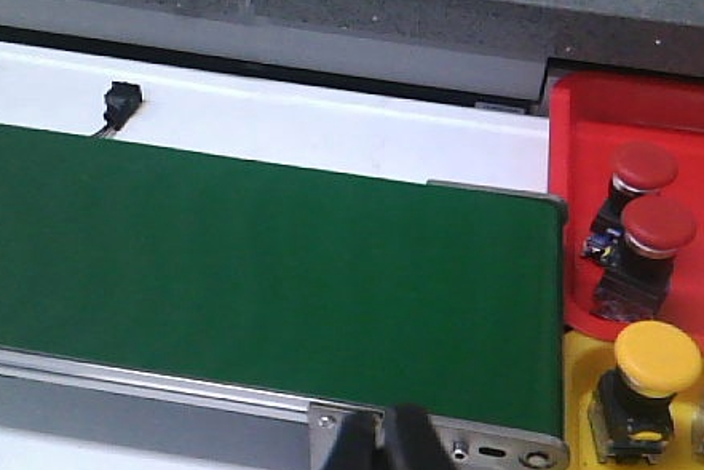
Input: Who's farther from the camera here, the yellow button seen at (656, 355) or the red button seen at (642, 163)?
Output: The red button lies farther out.
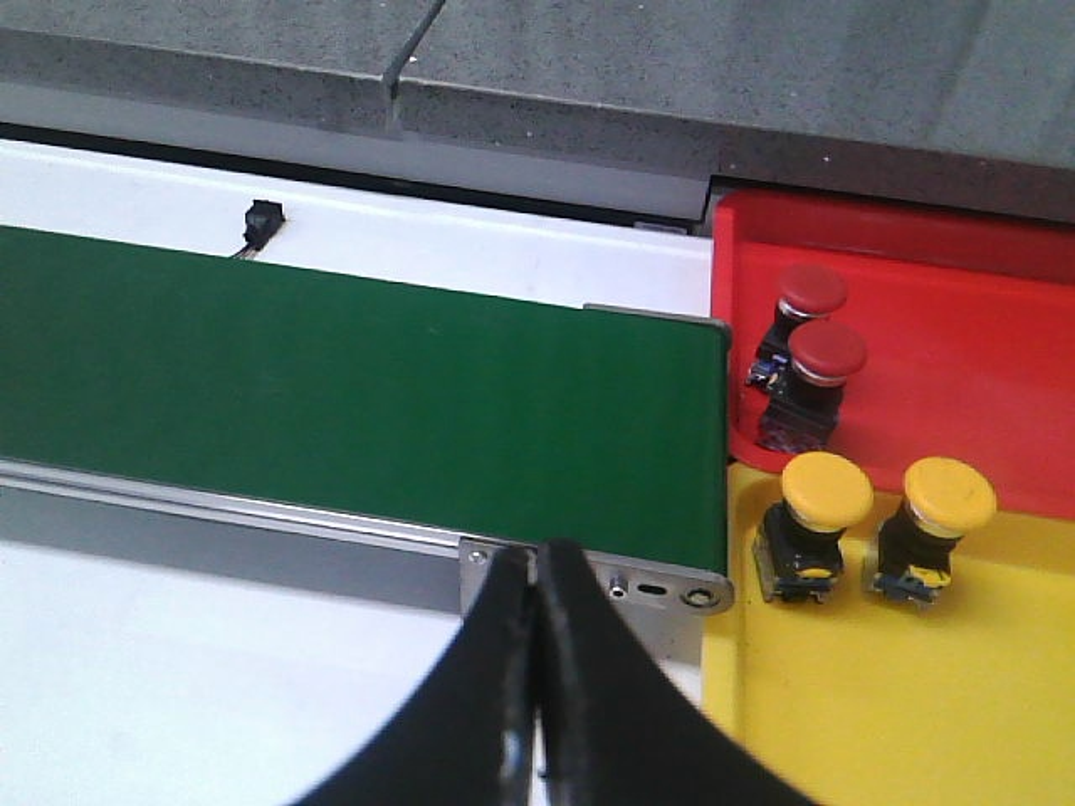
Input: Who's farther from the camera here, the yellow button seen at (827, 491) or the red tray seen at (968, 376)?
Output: The red tray lies farther out.
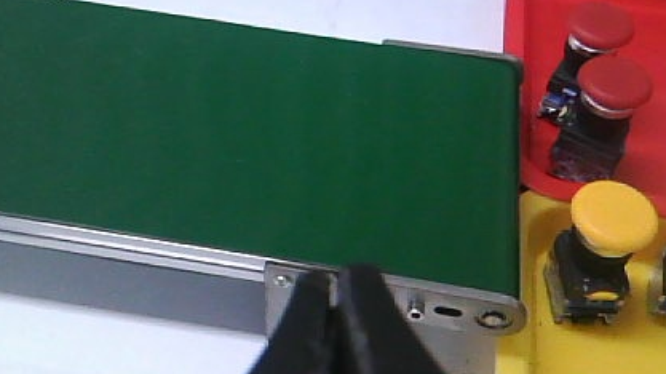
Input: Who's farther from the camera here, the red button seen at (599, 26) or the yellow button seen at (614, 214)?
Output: The red button lies farther out.
